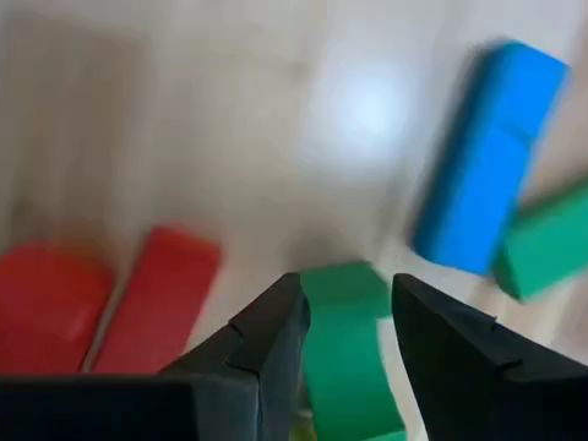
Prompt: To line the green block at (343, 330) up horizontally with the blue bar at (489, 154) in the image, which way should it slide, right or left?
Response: right

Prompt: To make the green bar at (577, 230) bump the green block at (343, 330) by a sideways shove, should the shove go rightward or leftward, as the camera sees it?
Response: leftward

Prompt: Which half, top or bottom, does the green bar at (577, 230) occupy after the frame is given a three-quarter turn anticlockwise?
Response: bottom

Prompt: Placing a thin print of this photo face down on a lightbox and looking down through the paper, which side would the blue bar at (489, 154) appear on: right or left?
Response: left

